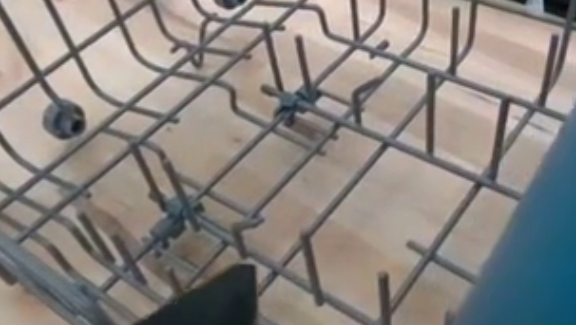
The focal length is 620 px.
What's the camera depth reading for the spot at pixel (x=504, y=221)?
0.34 m

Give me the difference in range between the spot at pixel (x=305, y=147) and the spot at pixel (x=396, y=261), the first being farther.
0.07 m

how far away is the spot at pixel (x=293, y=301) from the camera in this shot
0.31 m

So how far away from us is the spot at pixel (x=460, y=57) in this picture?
0.40 m

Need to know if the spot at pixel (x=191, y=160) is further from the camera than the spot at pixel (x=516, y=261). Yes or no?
yes

